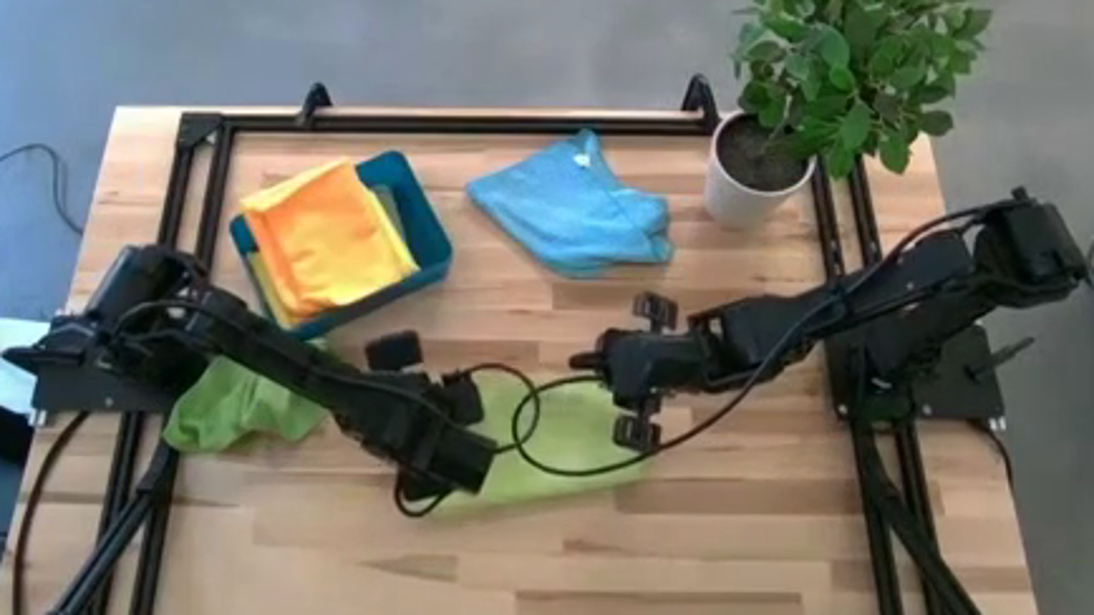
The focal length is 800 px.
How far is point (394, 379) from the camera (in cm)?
73.4
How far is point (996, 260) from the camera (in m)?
0.709
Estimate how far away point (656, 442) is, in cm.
89.0
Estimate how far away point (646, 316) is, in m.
0.924
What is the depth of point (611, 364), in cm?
86.3
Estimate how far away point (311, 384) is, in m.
0.697
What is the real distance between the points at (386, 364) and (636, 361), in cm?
28.7
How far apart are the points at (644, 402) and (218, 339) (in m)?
0.472
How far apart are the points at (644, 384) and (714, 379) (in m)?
0.070
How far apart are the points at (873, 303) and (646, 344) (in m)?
0.205
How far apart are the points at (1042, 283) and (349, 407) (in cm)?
59.8
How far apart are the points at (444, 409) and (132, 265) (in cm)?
31.5
